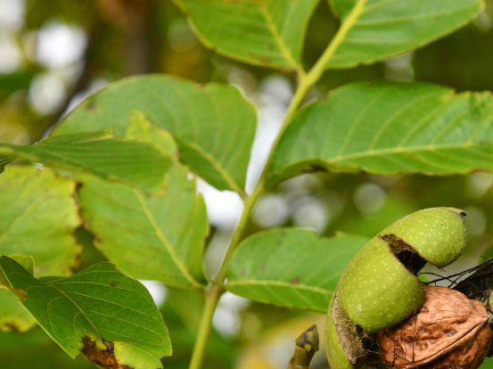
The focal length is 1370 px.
Question: is the brown walnut nut nearer to camera compared to the leaf stem at pixel (234,243)
1. No
2. Yes
Answer: 2.

Question: How far is the green walnut husk at pixel (402,296) from me, looking through this camera?
1. 13.8 inches
2. 8.7 inches
Answer: 1.

Question: distance camera the spot at pixel (61,197)
1. 17.4 inches
2. 9.0 inches
3. 33.5 inches
Answer: 1.

